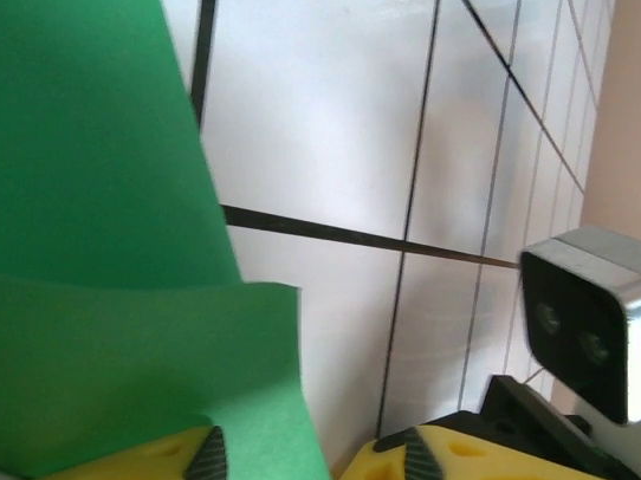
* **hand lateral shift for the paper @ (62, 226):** Left: 0.037 meters.
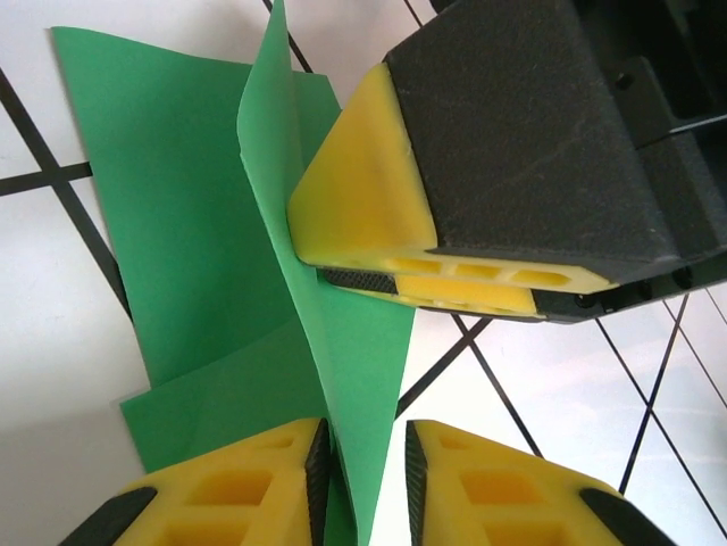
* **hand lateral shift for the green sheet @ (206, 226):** Left: 0.045 meters.
